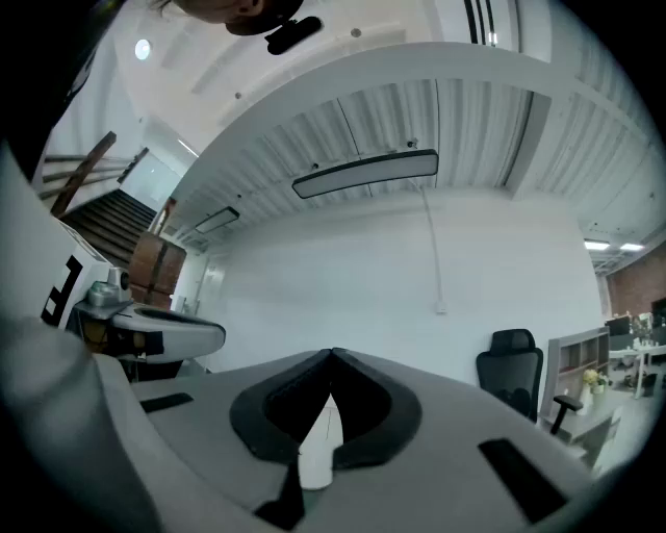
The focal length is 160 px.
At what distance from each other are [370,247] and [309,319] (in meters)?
0.932

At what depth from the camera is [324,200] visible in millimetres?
1986

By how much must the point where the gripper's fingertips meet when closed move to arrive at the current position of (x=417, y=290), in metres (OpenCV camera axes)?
(0.704, 0.135, 1.096)

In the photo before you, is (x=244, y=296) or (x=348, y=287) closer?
(x=348, y=287)

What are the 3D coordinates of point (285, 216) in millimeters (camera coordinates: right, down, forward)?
(-748, -813, 2315)

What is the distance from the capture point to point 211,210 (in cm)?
220.8

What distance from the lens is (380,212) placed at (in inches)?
65.46

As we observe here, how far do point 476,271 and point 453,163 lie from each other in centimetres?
111.2

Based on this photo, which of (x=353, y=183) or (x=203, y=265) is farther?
(x=203, y=265)

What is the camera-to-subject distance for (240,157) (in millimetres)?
1359

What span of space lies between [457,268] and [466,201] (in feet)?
2.701

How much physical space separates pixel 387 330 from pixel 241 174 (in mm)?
2286

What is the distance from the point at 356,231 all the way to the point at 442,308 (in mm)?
1122

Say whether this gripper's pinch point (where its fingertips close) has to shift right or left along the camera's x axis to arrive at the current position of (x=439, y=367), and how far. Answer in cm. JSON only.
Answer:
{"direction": "right", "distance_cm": 78.5}

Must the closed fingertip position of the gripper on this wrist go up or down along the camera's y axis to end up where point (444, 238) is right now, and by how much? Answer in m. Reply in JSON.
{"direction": "up", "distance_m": 0.326}

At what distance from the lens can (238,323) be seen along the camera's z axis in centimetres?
182.1

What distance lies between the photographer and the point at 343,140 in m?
1.192

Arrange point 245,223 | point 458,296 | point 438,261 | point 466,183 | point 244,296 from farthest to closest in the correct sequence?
point 245,223 > point 244,296 > point 466,183 > point 438,261 > point 458,296

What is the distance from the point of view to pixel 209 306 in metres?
2.247

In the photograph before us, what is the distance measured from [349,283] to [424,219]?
3.310 ft

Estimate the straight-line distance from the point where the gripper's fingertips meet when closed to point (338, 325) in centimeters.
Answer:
132.0

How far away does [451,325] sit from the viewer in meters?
0.997

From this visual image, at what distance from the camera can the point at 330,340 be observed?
1.312 metres

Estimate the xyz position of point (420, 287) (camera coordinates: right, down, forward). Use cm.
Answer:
(72.6, 16.3, 120.3)

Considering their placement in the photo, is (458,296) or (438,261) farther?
(438,261)

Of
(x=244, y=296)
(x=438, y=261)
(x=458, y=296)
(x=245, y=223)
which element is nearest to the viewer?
(x=458, y=296)

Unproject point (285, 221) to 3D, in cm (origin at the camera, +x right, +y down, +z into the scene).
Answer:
(-72.5, -71.0, 225.6)
